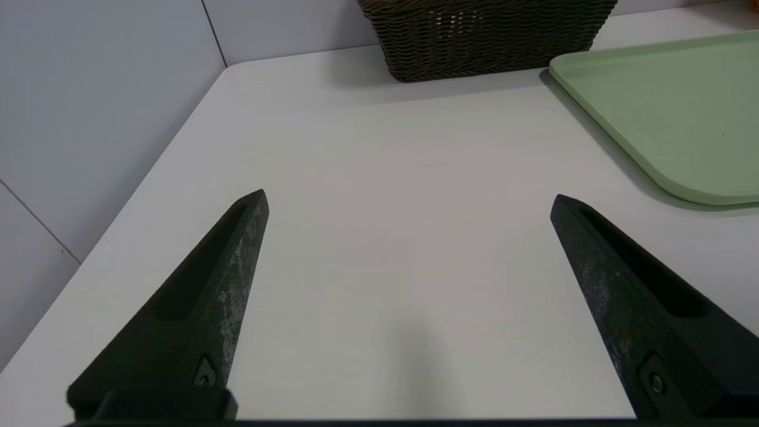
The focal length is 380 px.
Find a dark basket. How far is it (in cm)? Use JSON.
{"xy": [446, 37], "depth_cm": 41.1}
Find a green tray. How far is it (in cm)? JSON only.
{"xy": [667, 93], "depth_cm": 36.5}
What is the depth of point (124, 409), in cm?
5.7
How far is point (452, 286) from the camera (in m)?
0.23
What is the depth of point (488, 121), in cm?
36.8
